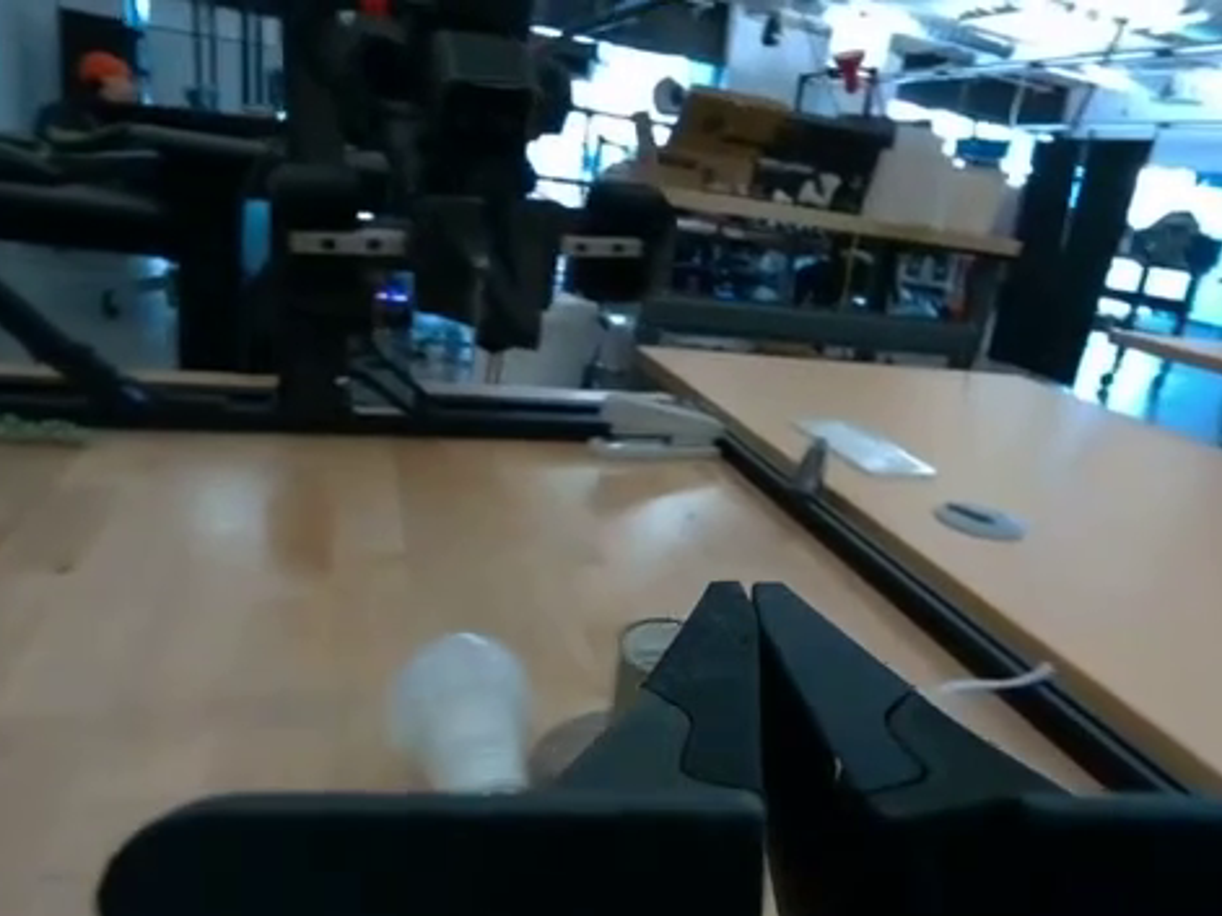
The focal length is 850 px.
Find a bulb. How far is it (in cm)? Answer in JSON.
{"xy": [463, 686], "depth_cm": 32.5}
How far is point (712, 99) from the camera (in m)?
2.322
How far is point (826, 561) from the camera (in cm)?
60.0
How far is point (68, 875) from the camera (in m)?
0.274
